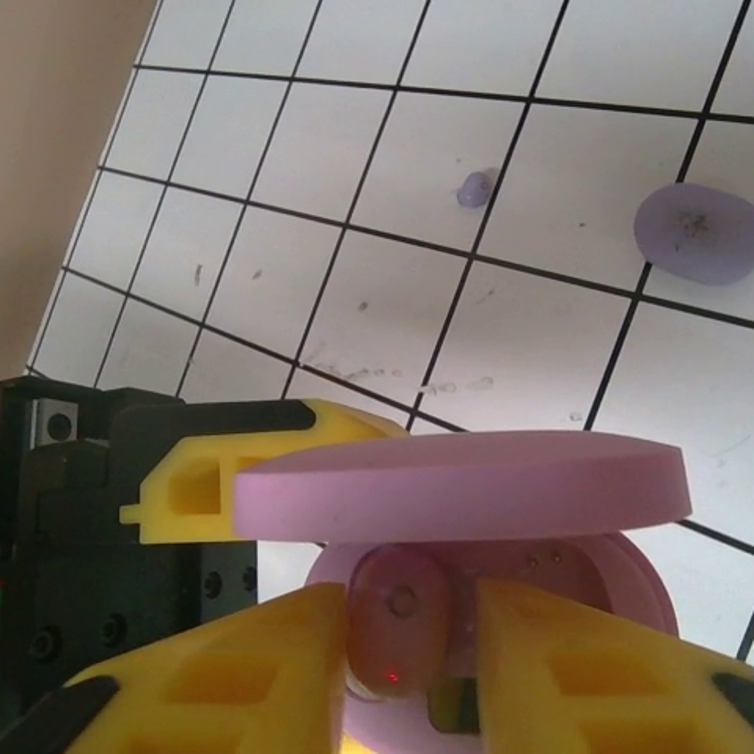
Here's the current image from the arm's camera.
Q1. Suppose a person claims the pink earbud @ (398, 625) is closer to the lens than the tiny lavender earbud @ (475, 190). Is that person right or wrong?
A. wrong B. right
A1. B.

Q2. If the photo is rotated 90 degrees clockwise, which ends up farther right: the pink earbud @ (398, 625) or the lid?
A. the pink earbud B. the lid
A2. B.

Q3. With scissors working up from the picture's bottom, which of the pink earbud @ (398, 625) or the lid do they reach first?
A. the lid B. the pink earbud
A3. B.

